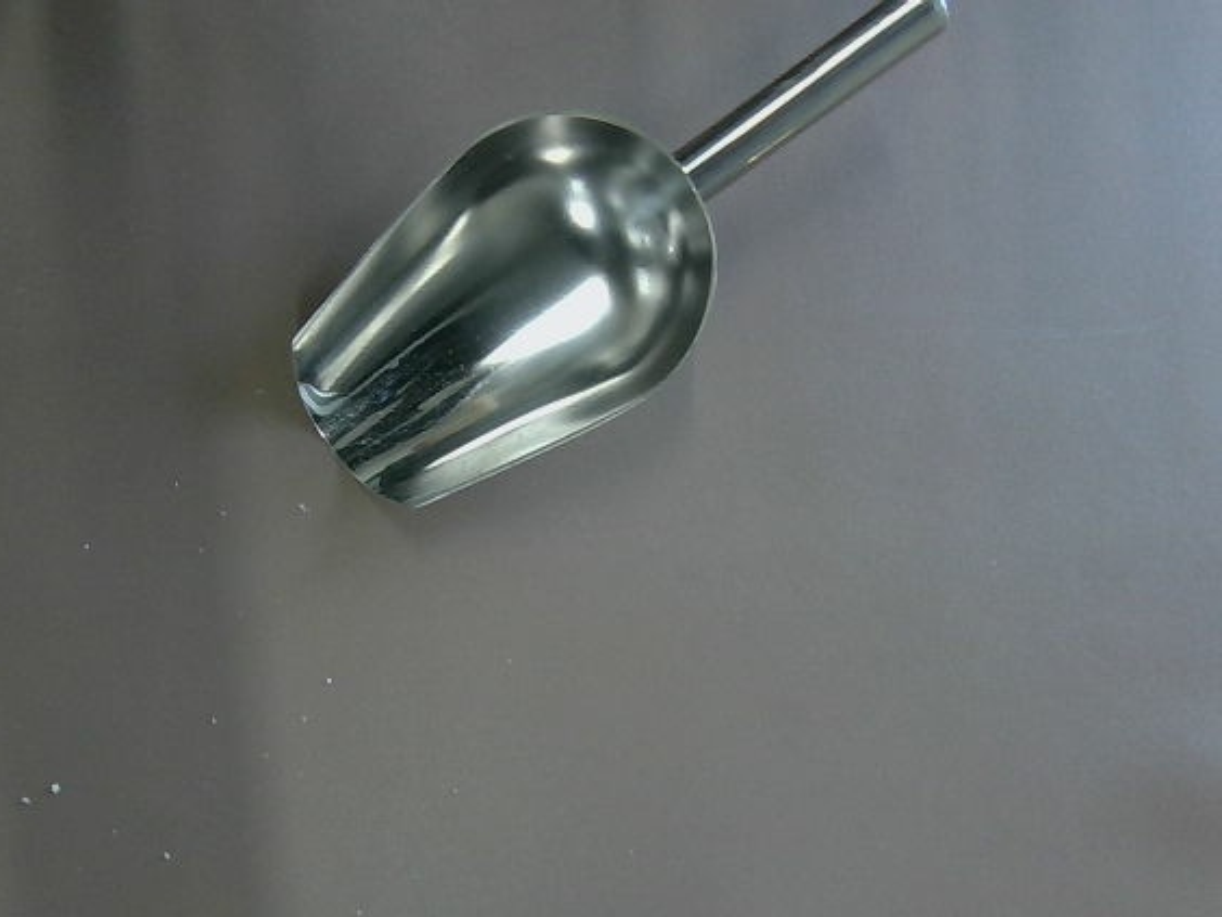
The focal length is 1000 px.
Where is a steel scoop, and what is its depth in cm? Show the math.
Position in the image: (508, 304)
Endpoints: (530, 118), (710, 297)
Size in pixels = √((710 − 530)² + (297 − 118)²) = 254 px
Actual size ≈ 8.1 cm
Distance from the camera = focal length × actual size / size in pixels = 1000 × 8.1 / 254 = 31.9 cm
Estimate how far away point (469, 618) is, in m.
0.365
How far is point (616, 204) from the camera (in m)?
0.330
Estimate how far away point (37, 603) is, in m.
0.351
